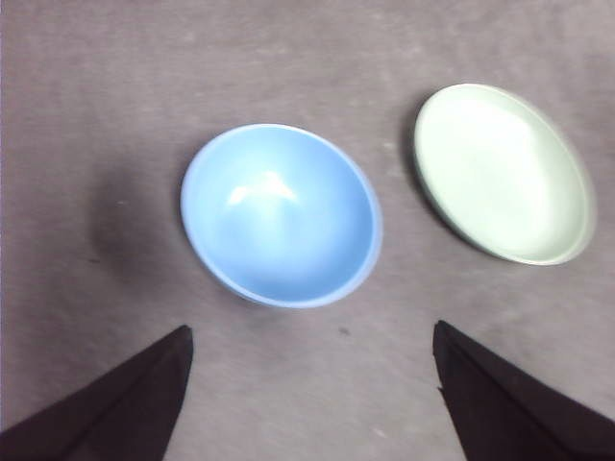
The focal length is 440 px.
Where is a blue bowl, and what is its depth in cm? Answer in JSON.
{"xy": [280, 214], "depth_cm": 34.7}
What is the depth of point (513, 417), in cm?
8.1
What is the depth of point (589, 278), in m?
0.44
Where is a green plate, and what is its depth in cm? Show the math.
Pixel: (502, 173)
Edges: (429, 97), (574, 256)
Apparent size = sqrt((574 - 429)^2 + (256 - 97)^2) = 215 px
Real size: about 20.2 cm
Distance from the camera = focal length * real size / apparent size = 440 * 20.2 / 215 = 41.3 cm
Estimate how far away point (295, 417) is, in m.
0.30
